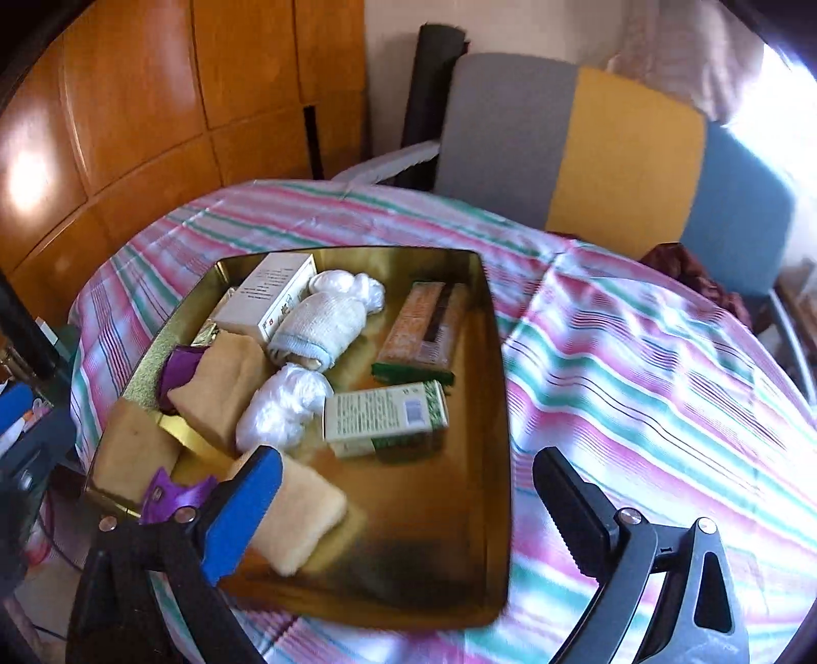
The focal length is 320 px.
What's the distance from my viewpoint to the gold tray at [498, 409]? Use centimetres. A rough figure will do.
17
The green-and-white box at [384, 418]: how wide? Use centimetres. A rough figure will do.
3
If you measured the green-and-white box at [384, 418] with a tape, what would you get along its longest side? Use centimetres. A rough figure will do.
7
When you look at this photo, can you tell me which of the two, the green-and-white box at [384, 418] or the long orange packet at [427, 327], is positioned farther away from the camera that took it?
long orange packet
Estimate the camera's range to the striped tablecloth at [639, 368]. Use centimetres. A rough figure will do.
24
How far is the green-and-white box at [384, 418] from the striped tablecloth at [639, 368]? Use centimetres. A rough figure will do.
25
